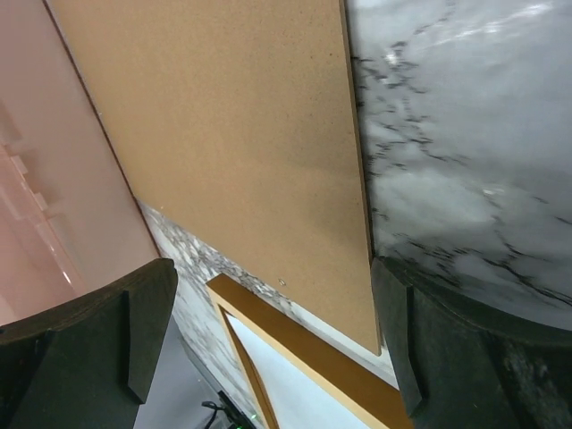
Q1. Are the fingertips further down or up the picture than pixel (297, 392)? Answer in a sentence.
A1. In the picture, the fingertips appear further up.

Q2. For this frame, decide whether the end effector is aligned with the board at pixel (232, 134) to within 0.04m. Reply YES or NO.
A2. YES.

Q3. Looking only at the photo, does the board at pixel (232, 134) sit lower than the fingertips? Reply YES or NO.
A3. NO.

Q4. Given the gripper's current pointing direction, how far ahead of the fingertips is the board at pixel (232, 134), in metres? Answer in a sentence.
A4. The along-axis distance from the fingertips to the board at pixel (232, 134) works out to 0.079m.

